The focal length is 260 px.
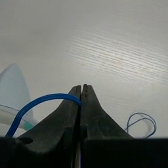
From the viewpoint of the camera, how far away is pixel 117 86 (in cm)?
40.0

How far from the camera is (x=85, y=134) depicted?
8.2 centimetres

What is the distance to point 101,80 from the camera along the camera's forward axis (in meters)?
0.399

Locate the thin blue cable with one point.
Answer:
(27, 106)

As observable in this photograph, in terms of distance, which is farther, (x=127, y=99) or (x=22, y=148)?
(x=127, y=99)

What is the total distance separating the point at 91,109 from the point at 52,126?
0.87 inches

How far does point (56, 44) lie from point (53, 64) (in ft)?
0.102

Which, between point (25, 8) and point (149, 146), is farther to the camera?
point (25, 8)

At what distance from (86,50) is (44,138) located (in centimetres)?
32.9

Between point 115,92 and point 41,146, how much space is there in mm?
334

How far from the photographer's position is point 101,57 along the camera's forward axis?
0.402 meters

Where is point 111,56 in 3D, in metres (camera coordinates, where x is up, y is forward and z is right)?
(0.044, 0.404, 0.043)

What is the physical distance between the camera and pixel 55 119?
0.318 feet

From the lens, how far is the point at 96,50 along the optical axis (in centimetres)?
40.3

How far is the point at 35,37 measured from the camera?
39.7 centimetres

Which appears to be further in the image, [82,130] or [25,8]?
[25,8]

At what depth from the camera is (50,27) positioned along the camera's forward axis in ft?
1.312

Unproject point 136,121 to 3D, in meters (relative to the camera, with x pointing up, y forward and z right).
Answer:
(-0.055, 0.397, 0.080)
